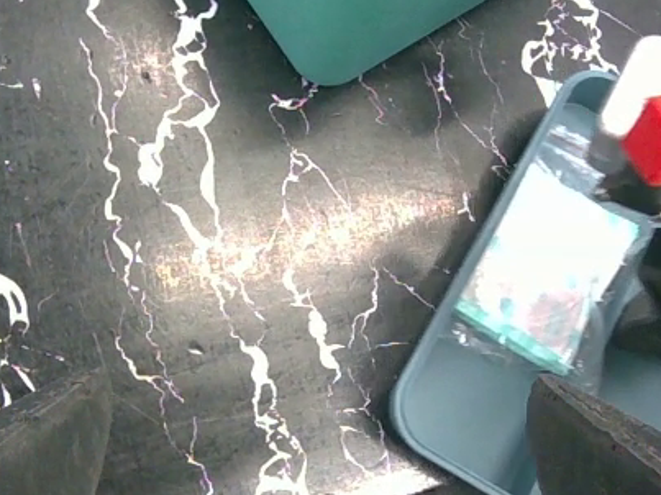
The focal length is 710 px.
<question>Is the spot at (512, 69) further back in the scene than the spot at (53, 277)?
[1] Yes
[2] No</question>
<answer>1</answer>
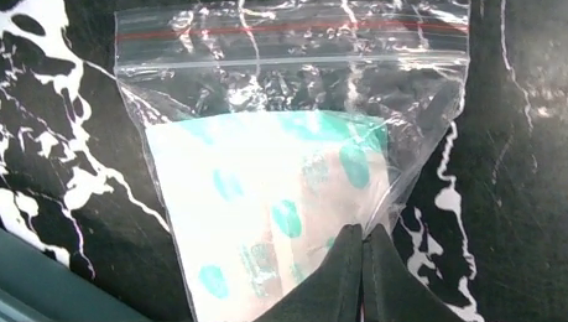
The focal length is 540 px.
<question>Is the spot at (29, 245) further back in the scene than the spot at (399, 182)?
[1] Yes
[2] No</question>
<answer>1</answer>
